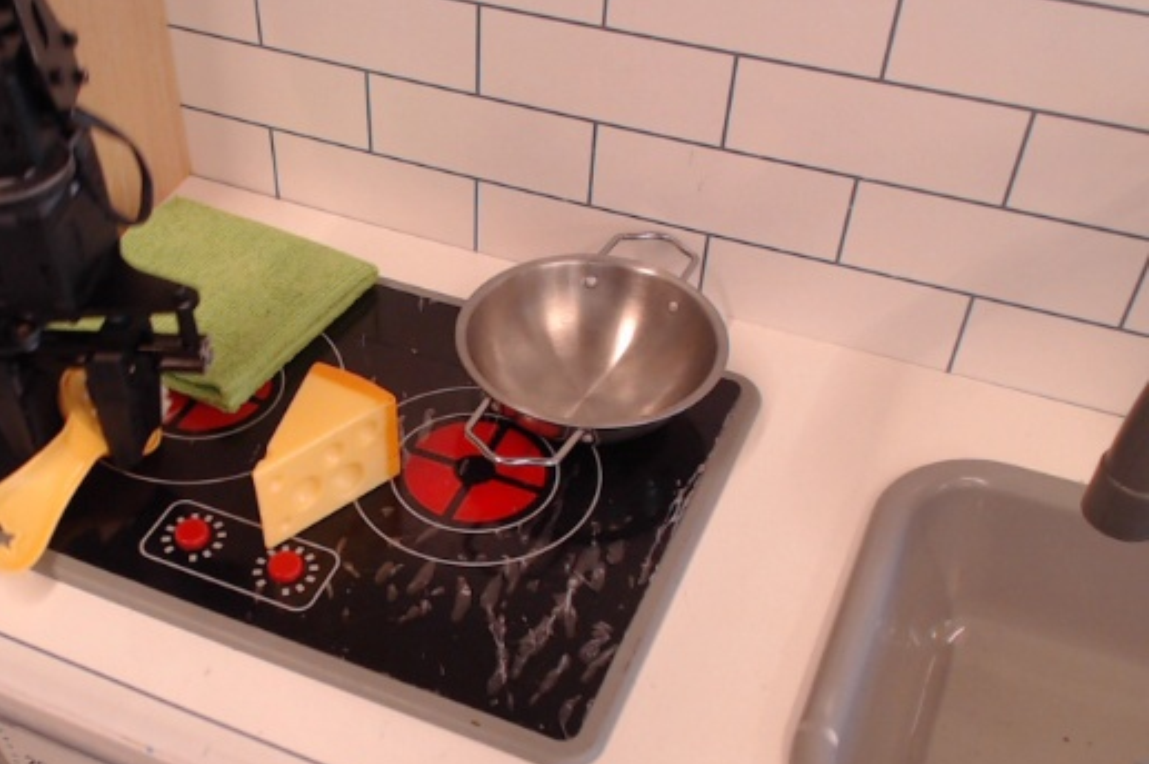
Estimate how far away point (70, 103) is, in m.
0.41
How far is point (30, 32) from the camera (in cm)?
37.5
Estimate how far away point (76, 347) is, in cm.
45.1
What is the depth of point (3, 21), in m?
0.41
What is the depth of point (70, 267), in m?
0.43
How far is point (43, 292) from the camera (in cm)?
42.9
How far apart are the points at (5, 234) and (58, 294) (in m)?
0.02
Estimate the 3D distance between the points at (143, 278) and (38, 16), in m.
0.09
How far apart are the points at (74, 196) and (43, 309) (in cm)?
3.7
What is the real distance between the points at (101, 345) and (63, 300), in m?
0.02
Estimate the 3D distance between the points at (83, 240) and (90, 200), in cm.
1.4
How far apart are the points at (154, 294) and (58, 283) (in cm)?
3.0
